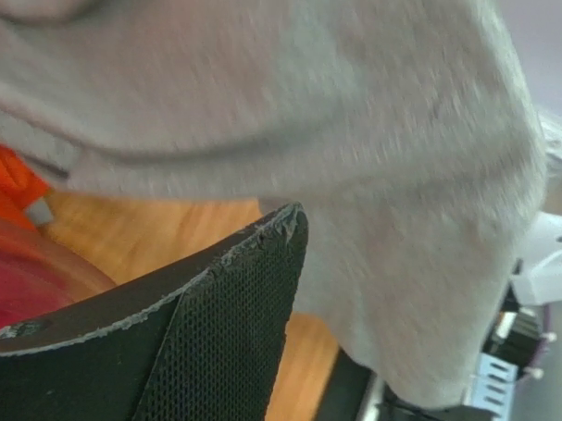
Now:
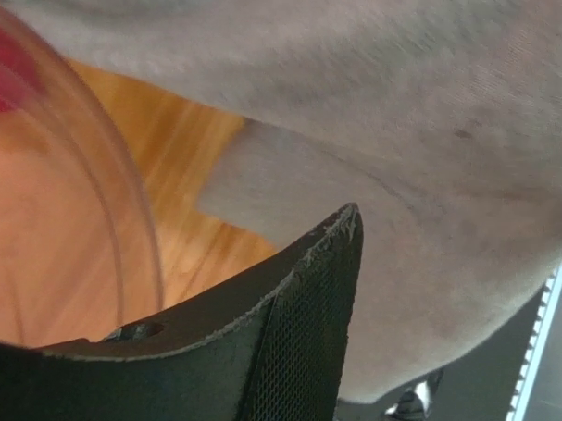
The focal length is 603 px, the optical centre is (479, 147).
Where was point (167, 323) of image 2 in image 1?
on the gripper
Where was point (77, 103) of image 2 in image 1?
hidden
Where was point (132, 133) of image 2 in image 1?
hidden
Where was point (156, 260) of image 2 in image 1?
out of view
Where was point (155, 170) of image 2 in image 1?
hidden
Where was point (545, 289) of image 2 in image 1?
out of view
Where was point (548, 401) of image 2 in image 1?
out of view
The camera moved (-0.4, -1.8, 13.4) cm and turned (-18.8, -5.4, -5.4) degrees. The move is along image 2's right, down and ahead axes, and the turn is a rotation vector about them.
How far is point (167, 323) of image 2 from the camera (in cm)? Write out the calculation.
Same point in image 1: it moves with the camera, so can't triangulate
Depth ~ 7.9 cm
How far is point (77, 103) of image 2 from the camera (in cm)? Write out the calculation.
Same point in image 1: hidden, so can't triangulate
Depth ~ 35.4 cm
